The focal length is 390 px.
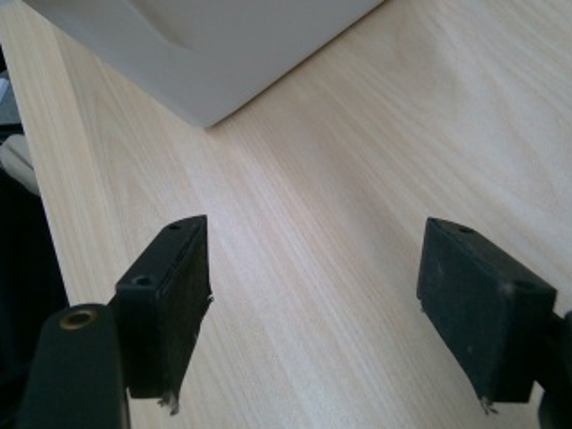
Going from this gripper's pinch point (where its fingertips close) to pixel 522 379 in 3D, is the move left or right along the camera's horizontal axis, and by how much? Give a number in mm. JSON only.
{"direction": "right", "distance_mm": 38}

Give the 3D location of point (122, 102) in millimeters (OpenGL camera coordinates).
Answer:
(-113, 77, -265)

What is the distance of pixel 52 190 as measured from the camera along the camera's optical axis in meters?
0.27

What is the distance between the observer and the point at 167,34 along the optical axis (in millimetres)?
158

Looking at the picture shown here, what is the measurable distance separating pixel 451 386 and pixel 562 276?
0.06 meters

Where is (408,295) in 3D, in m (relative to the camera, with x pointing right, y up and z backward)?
(0.052, -0.035, -0.167)

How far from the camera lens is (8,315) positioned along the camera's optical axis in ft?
0.96

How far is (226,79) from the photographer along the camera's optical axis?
195 millimetres

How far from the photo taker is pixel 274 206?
20.2cm

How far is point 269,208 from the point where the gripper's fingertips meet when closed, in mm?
92

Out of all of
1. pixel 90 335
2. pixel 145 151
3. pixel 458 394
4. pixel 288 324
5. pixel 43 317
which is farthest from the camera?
pixel 43 317

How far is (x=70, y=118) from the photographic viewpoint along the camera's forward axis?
0.28 meters

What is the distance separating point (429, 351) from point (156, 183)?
17.4cm

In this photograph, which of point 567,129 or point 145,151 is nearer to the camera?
point 567,129

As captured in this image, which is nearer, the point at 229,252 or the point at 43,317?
the point at 229,252

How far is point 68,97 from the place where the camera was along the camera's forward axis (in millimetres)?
289

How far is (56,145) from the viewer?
0.28m

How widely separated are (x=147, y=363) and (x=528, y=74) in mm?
190

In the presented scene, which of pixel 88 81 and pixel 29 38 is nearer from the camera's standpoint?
pixel 88 81

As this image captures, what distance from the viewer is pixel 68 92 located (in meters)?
0.29

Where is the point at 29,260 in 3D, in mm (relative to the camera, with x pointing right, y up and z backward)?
(-220, -39, -325)

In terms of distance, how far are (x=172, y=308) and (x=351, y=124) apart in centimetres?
15.1

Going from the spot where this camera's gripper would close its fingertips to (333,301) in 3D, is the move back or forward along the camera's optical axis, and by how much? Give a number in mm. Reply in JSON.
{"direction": "forward", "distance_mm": 66}

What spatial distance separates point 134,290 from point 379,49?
0.18 m

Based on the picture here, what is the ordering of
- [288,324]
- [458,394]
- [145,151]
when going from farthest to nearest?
[145,151]
[288,324]
[458,394]

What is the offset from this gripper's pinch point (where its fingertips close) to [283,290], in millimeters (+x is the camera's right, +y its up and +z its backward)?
(-7, -30, -76)

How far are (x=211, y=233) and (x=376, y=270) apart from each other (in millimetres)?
90
